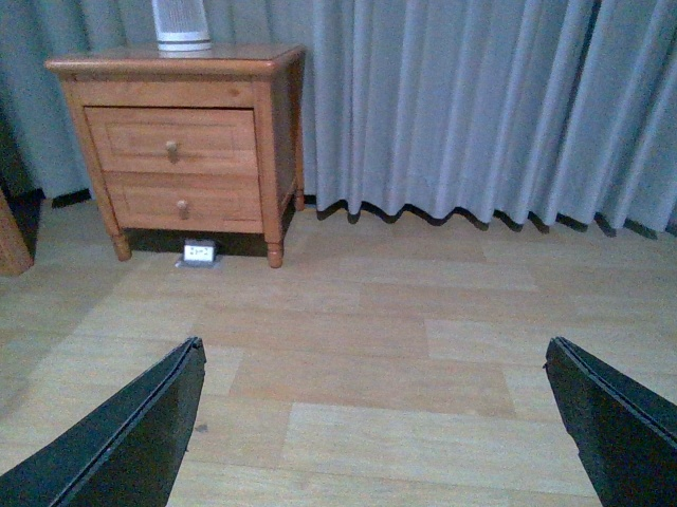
* **estimated 3D distance, the point at (553, 362) to the point at (295, 189):** 1244 mm.
* **the point at (174, 336) depth:** 885 mm.
* **camera depth of the point at (553, 362):** 99 mm.
* **the point at (425, 157) camera depth:** 1206 mm.
